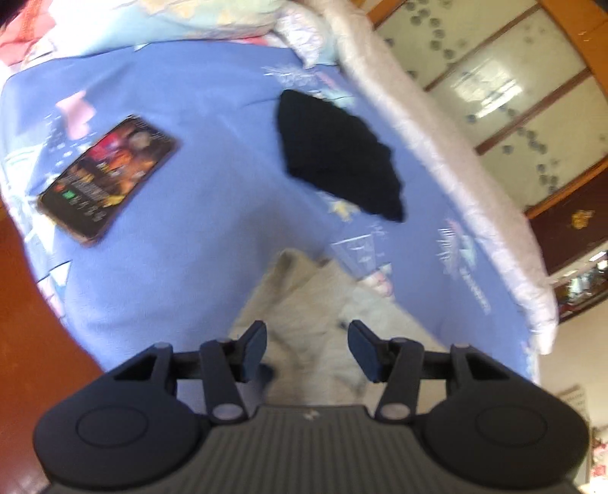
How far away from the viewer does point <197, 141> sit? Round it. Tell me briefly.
Approximately 29 cm.
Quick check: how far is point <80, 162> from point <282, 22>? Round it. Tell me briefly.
Straight line: 73 cm.
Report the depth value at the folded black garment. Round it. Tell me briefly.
41 cm from the camera.
